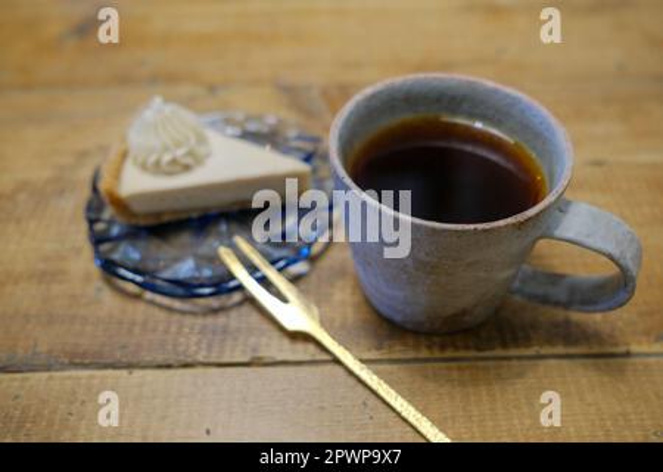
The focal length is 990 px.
1. How far into the scene is the whipped cream swirl, counting from the camera?
A) 45 cm
B) 64 cm
A) 45 cm
2. How much more distant than the surface at (497, 362) is the slice of cheesecake at (189, 168)?
A) 6 cm
B) 26 cm
C) 3 cm
D) 13 cm
A) 6 cm
3. Calculate the distance from the gray glazed mug at (483, 248) to the whipped cream swirl at (167, 139).
A) 32 cm
B) 17 cm
B) 17 cm
4. Calculate the distance from the gold fork at (313, 328) to the surface at (497, 362).
A) 8 cm
B) 16 cm
A) 8 cm
